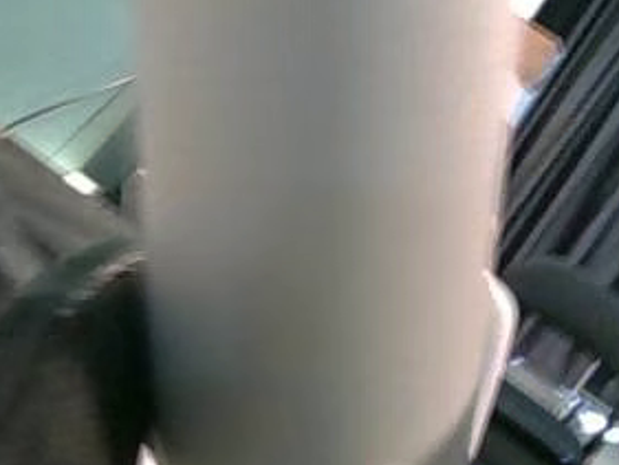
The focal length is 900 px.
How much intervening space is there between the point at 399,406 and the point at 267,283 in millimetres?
18

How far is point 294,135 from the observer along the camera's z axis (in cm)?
6.9

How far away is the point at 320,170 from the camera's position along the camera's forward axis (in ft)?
0.230

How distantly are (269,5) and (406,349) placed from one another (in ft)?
0.107

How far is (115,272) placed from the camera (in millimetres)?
85

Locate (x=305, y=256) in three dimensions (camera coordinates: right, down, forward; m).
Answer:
(0.000, 0.002, 0.073)

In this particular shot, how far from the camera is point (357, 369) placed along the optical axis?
0.078 m

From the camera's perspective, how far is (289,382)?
0.078 meters

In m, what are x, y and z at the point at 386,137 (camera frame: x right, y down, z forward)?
(0.006, -0.007, 0.070)

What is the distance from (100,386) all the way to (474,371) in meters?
0.036

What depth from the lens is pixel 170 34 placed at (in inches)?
2.80

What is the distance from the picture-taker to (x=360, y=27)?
0.066m

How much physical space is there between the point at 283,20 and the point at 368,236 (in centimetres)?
1.9

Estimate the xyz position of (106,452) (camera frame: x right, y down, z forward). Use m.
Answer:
(-0.017, 0.019, 0.078)

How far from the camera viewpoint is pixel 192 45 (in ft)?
0.229

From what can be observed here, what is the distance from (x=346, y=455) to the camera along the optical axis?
3.21 inches
